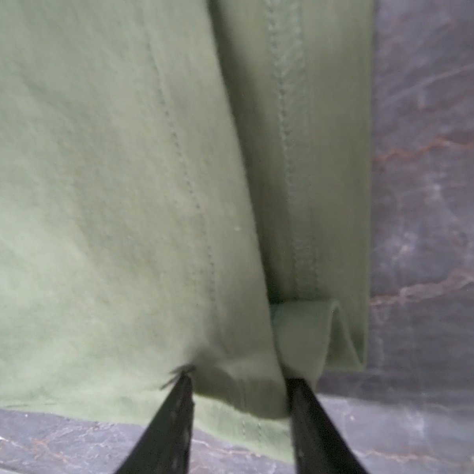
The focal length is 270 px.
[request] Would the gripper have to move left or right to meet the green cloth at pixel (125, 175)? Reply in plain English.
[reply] With respect to the fingers, the green cloth is located on the left.
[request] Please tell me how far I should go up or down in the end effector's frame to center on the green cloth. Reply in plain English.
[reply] The TCP, moving up or down in the tool frame to center on the green cloth, needs to go 0.069 m up.
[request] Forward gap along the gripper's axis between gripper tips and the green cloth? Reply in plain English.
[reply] The along-axis distance from the fingertips to the green cloth works out to 0.010 m.
